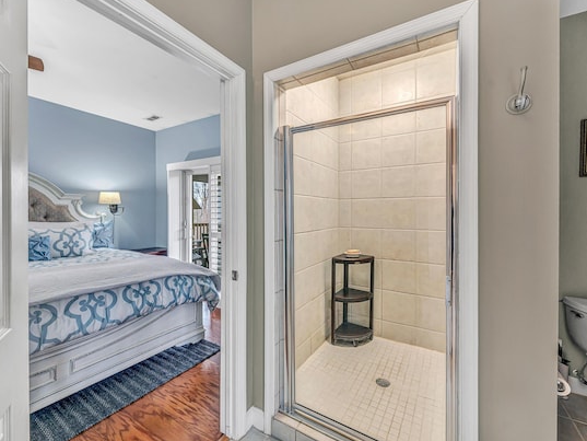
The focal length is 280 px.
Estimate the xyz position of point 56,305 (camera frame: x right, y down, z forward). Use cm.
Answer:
(-141, 51, 175)

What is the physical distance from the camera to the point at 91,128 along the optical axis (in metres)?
4.06

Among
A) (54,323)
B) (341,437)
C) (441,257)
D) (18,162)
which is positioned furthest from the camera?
(441,257)

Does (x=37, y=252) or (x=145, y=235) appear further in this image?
(x=145, y=235)

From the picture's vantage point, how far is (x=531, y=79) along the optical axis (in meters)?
0.93

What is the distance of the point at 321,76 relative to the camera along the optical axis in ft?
4.75

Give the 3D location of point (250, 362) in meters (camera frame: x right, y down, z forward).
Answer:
(-0.24, 0.80, 1.61)

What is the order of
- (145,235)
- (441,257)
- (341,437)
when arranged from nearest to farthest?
1. (341,437)
2. (441,257)
3. (145,235)

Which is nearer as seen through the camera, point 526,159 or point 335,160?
point 526,159

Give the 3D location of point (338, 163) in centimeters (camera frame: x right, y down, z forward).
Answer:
(44, -55, 271)

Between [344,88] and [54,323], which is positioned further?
[344,88]

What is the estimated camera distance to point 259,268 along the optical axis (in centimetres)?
160

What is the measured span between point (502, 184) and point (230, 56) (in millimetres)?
1372

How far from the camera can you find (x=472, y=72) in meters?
1.00

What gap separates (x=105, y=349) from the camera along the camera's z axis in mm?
2091

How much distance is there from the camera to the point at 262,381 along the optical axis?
1.59m

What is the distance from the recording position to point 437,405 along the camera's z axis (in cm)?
171

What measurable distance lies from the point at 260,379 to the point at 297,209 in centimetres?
108

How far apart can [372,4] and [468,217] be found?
3.28ft

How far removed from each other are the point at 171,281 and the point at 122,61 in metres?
2.01

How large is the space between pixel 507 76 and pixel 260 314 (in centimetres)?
154

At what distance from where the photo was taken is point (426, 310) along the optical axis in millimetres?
2327

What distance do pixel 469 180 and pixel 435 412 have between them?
145cm
